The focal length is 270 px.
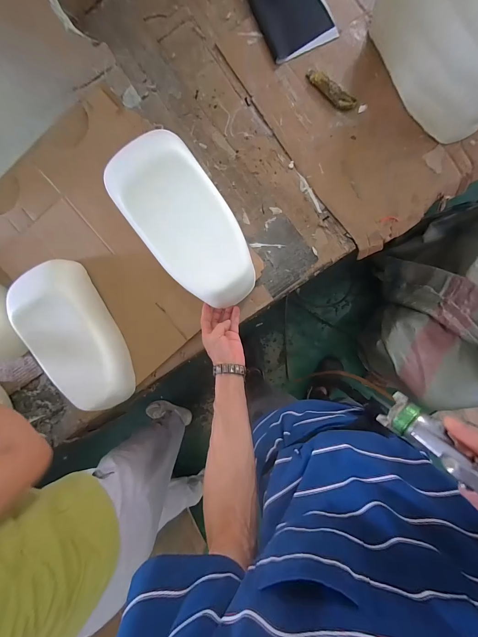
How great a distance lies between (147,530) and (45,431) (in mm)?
383

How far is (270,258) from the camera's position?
0.690 m

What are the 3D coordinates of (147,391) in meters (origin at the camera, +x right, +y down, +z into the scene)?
(-0.488, 0.388, 1.425)

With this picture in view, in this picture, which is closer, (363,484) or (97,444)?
(363,484)

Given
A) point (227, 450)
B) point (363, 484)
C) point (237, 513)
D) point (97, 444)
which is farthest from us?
point (97, 444)

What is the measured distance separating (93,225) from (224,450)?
0.608 metres

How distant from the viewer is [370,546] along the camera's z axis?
10.41 inches

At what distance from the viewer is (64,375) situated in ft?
2.007

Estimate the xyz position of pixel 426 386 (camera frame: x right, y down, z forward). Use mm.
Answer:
(722, 263, 1030)

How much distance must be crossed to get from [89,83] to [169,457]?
3.590ft

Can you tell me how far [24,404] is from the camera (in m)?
0.709

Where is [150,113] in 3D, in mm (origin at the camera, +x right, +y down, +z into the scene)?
(-231, -538, 702)

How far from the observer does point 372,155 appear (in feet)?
2.249

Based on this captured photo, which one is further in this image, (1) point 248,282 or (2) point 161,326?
(2) point 161,326

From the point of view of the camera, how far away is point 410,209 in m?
0.688

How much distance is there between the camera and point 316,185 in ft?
2.293

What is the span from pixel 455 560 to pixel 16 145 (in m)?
1.115

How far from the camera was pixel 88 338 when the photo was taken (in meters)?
0.602

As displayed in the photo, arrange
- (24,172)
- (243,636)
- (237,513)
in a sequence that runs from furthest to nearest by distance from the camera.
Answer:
(24,172), (237,513), (243,636)

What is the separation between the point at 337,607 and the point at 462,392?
1.079m

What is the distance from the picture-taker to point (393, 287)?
1188 millimetres

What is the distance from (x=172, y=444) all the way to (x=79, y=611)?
0.491m

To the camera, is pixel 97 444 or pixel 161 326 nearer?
pixel 161 326
